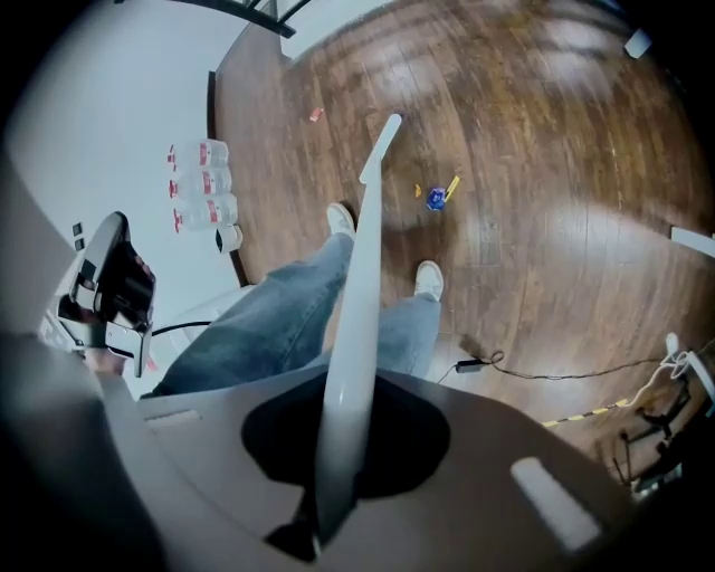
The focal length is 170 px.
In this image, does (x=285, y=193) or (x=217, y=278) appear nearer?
(x=285, y=193)

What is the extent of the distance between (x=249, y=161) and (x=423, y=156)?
1182mm

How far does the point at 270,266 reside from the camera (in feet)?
4.03

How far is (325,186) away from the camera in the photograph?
725 millimetres

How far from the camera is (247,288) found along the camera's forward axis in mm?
1419

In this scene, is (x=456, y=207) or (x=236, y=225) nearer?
(x=456, y=207)

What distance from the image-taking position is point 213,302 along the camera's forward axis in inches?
47.54

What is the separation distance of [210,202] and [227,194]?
16.9cm

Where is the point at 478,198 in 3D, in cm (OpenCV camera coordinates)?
(40.6, -27.1, 44.1)

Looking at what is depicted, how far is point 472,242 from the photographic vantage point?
0.50 meters

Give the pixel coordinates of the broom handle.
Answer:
(354, 324)

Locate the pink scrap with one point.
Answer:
(315,113)

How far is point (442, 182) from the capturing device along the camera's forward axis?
483 millimetres

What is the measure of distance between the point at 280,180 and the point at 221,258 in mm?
1058

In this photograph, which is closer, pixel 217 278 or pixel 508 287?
pixel 508 287

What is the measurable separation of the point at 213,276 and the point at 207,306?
328 millimetres

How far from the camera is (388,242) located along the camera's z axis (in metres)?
0.67

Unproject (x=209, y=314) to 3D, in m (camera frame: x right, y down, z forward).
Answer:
(-1.149, 0.262, 1.091)

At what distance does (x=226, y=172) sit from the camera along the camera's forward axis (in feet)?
3.63
